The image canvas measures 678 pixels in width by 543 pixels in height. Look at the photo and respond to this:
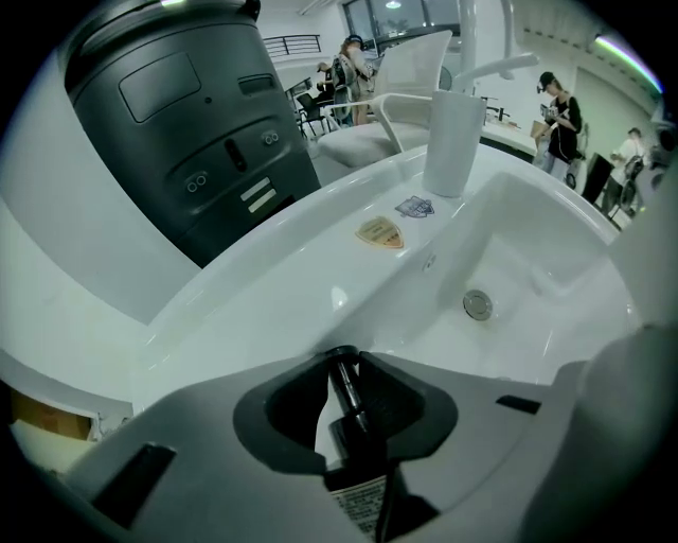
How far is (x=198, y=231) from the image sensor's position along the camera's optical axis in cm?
31.0

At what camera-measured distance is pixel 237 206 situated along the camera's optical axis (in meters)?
0.362

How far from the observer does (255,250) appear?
13.0 cm

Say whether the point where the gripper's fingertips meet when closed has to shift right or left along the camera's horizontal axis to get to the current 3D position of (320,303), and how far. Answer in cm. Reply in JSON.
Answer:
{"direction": "left", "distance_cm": 2.3}

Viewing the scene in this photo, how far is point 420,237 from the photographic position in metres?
0.136

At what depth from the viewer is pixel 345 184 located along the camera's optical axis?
0.502ft

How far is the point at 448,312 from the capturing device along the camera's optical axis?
0.231 metres

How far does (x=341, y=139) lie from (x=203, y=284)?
2.255 feet

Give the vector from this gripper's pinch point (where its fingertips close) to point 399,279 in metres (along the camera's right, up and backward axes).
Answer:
(0.042, 0.048, -0.021)

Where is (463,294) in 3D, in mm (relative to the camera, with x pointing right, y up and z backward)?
(218, -38, -244)

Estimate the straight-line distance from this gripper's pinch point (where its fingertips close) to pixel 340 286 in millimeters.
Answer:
45

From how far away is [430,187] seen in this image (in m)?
0.162

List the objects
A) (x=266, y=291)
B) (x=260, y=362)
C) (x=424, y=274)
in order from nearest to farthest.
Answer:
(x=260, y=362), (x=266, y=291), (x=424, y=274)

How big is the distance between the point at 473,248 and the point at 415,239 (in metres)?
0.234

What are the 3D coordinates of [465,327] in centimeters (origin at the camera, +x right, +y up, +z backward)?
(20.2, -8.8, -21.5)

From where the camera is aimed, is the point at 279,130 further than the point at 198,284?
Yes

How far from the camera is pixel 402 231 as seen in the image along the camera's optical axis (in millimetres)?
141

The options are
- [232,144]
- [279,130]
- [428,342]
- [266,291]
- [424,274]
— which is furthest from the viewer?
[279,130]

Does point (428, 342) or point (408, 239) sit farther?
point (428, 342)

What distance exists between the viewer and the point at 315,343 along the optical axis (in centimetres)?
10.2

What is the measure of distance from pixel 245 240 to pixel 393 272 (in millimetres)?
130

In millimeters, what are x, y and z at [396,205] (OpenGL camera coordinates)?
(60, 73, -159)

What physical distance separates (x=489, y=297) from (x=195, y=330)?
424 millimetres

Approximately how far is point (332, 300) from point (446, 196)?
0.176 metres

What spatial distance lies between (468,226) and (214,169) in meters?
0.519

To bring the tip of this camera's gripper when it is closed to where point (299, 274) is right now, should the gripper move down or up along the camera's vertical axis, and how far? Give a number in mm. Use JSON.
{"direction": "up", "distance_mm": 53}

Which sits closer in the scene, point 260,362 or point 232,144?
point 260,362
